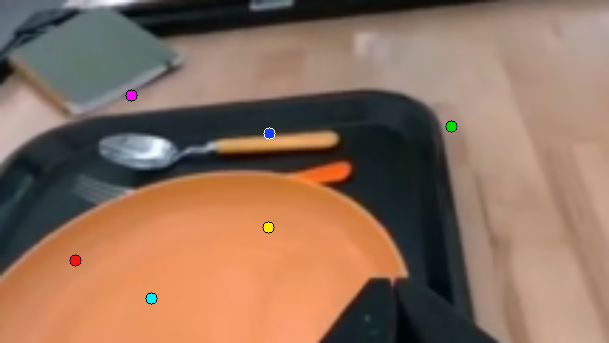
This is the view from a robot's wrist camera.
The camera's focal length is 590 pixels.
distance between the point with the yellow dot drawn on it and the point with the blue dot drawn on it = 13.4 centimetres.
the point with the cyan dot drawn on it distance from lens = 35.9 centimetres.
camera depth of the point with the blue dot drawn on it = 49.8 centimetres.
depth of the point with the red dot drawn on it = 37.9 centimetres.
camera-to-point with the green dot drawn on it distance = 46.3 centimetres.
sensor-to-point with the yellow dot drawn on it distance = 38.3 centimetres.
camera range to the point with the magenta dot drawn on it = 59.7 centimetres.
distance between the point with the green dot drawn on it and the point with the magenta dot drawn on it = 31.8 centimetres.
